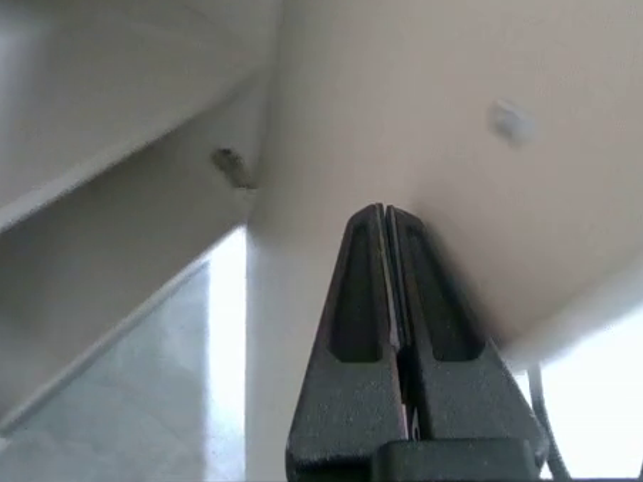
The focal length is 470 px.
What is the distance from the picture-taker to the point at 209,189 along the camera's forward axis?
68.0 centimetres

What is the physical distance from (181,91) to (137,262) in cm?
26.0

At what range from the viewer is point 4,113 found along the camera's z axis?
360mm

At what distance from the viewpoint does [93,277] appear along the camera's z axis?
578mm

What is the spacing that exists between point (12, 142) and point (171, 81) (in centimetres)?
14.5

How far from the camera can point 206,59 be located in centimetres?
47.0

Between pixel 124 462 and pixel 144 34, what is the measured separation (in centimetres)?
53.1

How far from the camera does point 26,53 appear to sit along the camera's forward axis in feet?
1.307

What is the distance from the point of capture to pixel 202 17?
0.501m

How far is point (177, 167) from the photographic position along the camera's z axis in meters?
0.687

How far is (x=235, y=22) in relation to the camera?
48.0 cm

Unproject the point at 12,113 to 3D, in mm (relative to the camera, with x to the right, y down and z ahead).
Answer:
(-234, -97, 362)

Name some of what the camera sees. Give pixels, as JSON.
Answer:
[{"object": "pale cupboard panel", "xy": [509, 68]}]

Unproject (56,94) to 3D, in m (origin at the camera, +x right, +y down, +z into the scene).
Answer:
(-0.214, -0.118, 0.385)
